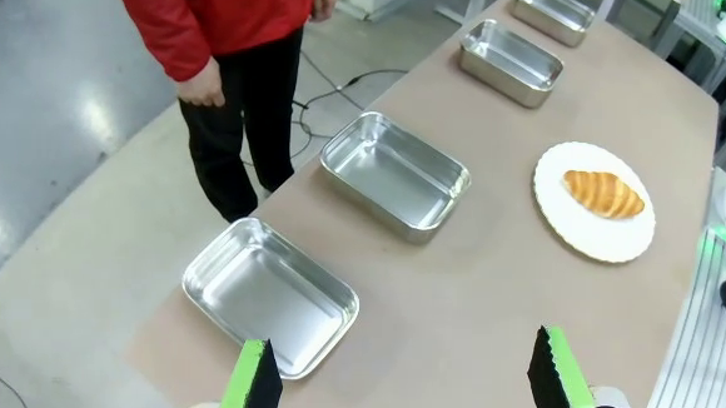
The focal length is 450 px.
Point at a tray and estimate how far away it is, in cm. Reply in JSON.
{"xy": [253, 282], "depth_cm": 54.6}
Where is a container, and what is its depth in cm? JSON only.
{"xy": [531, 65], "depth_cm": 81.0}
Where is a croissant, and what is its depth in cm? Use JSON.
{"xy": [601, 193], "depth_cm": 63.6}
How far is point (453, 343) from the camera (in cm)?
54.0
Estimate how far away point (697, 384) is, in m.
0.680
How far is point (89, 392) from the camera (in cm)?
122.8
